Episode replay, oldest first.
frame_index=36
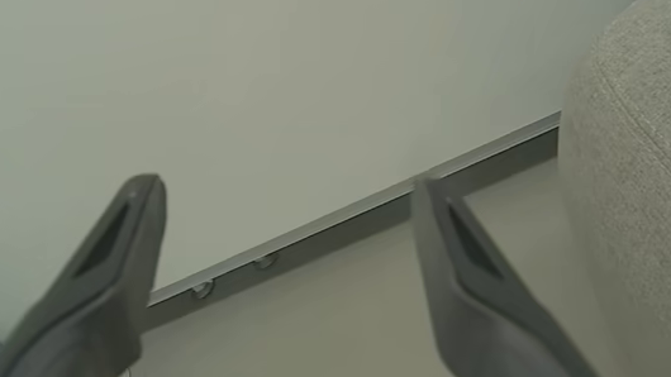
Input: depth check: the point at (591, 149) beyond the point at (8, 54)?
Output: no
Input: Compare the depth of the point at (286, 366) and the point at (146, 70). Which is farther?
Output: the point at (286, 366)
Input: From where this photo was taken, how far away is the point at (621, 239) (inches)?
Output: 13.0 inches
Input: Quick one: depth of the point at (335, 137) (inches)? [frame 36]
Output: 27.5 inches
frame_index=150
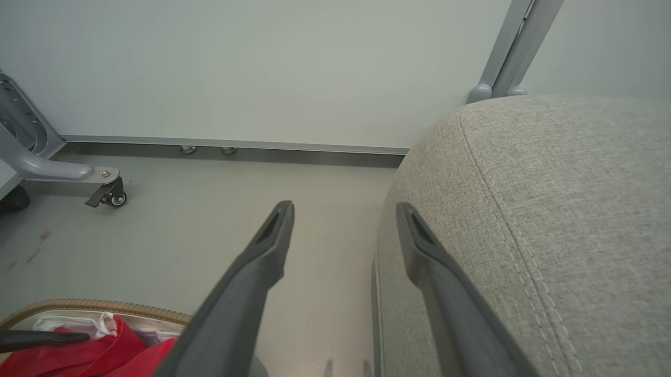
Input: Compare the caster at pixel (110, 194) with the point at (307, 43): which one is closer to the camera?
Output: the point at (307, 43)
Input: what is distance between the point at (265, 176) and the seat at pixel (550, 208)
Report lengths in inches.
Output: 22.0 inches
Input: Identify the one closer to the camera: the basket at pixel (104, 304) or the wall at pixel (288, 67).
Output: the basket
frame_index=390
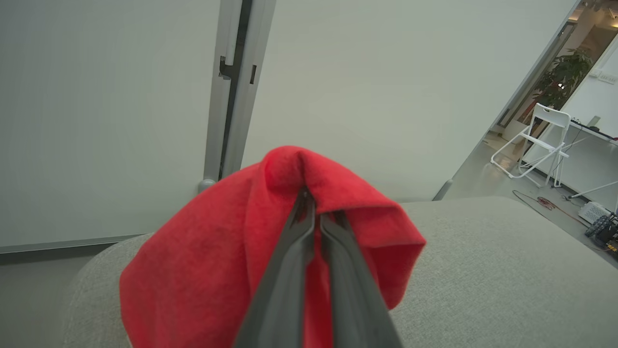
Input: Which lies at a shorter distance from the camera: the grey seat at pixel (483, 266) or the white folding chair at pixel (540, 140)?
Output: the grey seat
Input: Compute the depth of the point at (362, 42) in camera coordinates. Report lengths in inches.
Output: 19.2 inches
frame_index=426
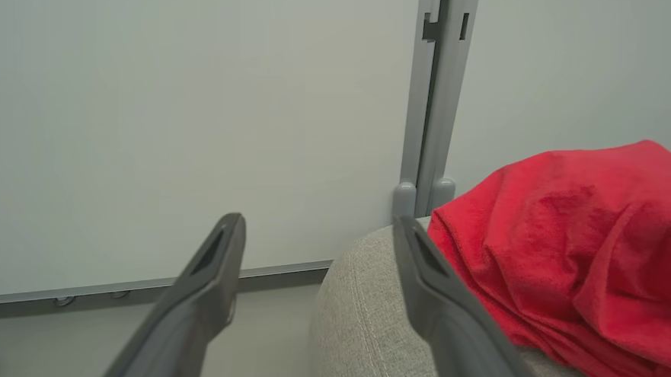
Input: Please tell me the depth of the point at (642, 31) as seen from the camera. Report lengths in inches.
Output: 22.7 inches
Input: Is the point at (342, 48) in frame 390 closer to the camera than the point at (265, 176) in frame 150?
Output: yes
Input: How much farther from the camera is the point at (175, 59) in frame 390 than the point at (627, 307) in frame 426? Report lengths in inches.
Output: 7.4 inches
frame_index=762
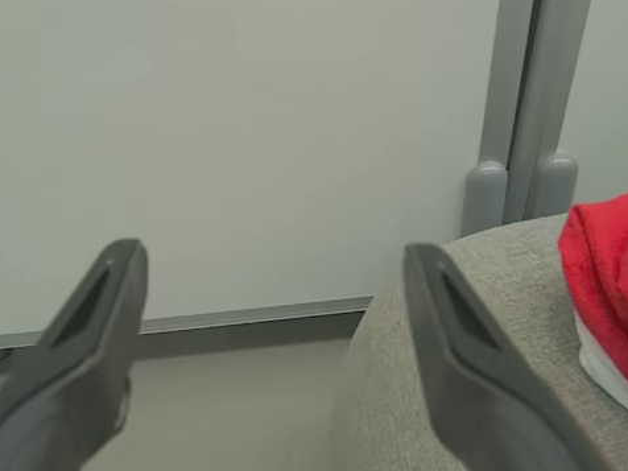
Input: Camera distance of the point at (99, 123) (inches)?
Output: 21.6 inches
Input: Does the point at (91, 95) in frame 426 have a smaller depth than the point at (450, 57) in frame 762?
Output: yes
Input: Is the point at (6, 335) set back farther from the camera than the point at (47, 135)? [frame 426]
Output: yes
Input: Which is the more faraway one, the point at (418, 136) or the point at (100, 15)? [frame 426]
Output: the point at (418, 136)
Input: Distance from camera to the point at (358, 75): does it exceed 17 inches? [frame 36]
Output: yes
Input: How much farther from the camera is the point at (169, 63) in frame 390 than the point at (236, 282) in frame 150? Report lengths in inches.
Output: 12.0 inches
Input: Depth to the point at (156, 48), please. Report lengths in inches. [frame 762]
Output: 20.5 inches
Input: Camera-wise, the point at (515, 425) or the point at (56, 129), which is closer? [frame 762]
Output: the point at (515, 425)
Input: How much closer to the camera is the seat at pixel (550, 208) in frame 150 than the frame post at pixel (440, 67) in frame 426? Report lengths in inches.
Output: 16.6 inches
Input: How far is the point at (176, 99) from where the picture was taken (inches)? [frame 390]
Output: 16.2 inches
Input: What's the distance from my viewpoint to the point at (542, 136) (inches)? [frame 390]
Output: 101.8 inches
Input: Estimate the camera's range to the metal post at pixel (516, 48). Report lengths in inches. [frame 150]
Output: 16.6 inches
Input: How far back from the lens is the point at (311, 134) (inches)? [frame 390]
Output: 22.8 inches
